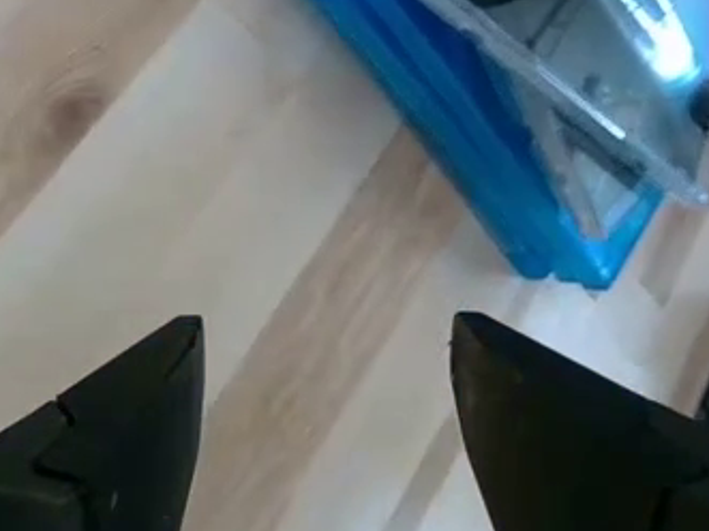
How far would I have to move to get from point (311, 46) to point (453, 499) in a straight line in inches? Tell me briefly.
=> Close to 7.4 inches.
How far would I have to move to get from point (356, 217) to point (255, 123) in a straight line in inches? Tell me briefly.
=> Close to 2.1 inches.
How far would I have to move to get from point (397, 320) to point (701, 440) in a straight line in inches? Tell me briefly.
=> Close to 8.0 inches.
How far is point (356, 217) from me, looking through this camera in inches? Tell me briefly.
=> 10.3 inches.
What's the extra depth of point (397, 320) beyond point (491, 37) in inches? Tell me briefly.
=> Point (397, 320) is farther by 2.2 inches.
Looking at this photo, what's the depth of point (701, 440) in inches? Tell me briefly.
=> About 2.8 inches from the camera.
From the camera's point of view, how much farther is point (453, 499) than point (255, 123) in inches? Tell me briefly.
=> by 2.2 inches
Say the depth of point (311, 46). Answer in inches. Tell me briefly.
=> About 9.7 inches from the camera.
